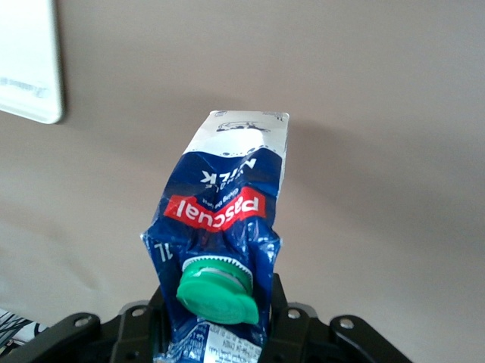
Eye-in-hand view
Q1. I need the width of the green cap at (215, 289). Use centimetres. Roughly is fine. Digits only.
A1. 3

